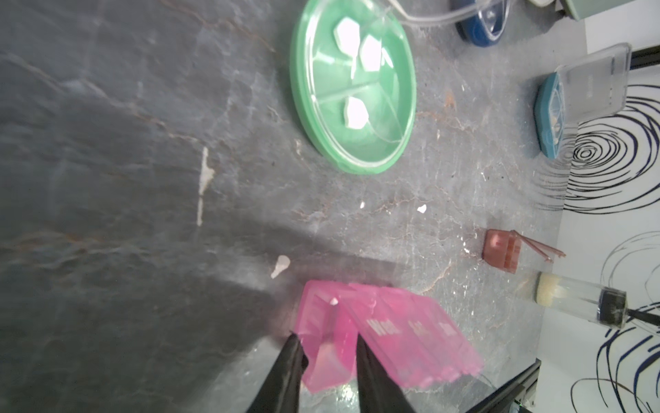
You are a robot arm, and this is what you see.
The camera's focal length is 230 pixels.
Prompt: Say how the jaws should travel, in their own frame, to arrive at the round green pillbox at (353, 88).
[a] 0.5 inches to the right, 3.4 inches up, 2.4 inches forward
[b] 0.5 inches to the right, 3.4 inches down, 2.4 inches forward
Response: [a]

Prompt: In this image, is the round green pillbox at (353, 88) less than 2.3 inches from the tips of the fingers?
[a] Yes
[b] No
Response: [b]

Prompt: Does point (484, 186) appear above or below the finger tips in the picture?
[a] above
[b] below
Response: [a]

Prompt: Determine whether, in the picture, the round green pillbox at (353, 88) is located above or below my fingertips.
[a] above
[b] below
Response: [a]

